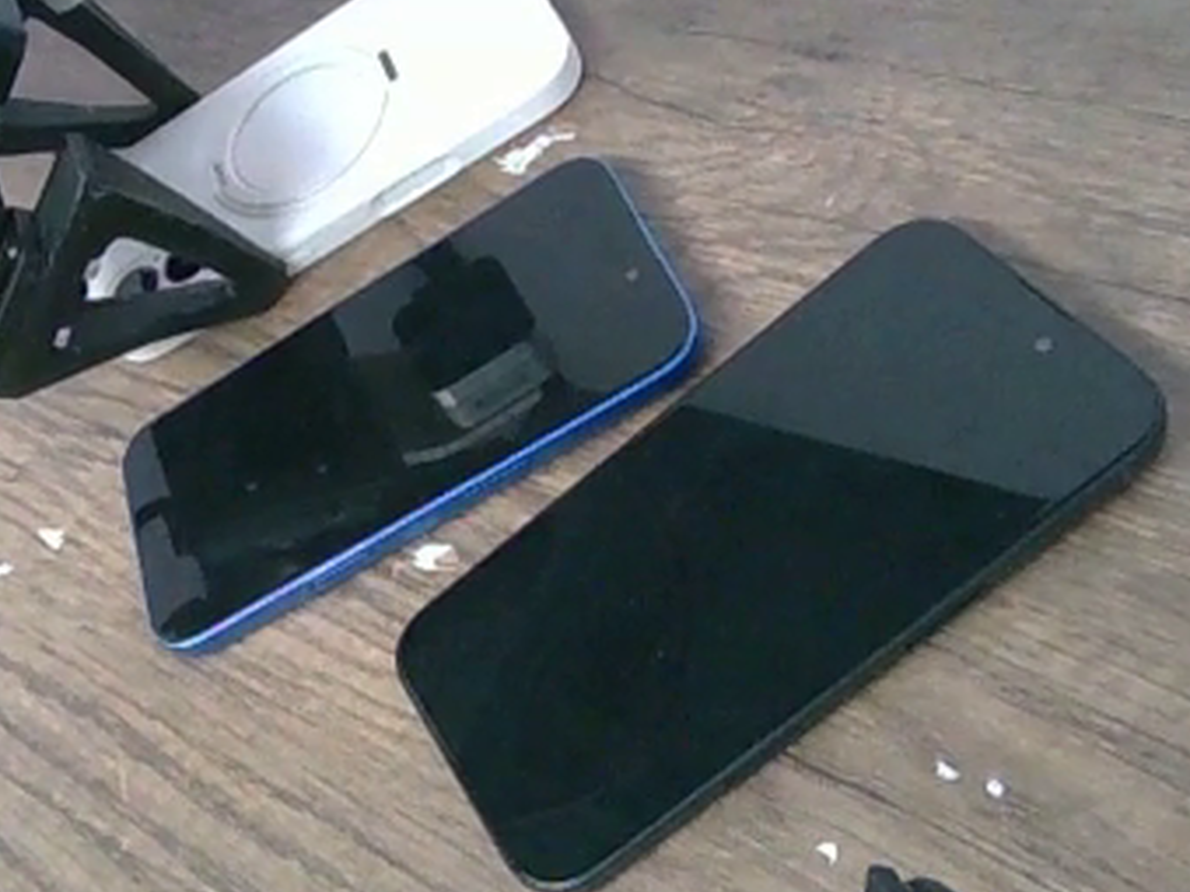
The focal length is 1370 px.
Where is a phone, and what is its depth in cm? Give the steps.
Location: (925, 418)
Edges: (463, 782), (1063, 311)
Span in pixels = sqrt((1063 - 463)^2 + (782 - 311)^2) = 763 px
Actual span: about 14.6 cm
Depth = focal length * actual span / span in pixels = 1370 * 14.6 / 763 = 26.2 cm
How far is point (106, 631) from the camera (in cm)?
34.5
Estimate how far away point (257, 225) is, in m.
0.370
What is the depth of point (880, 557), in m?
0.252
